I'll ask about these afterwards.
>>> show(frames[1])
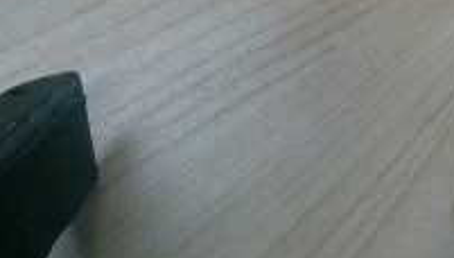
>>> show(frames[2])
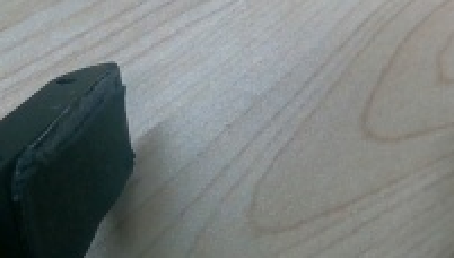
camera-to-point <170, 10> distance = 11.8 centimeters
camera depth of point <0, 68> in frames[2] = 11.7 centimeters
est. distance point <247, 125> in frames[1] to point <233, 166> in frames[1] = 0.9 centimeters
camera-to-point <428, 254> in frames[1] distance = 8.8 centimeters
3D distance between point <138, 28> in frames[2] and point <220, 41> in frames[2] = 1.9 centimeters
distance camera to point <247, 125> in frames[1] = 10.1 centimeters
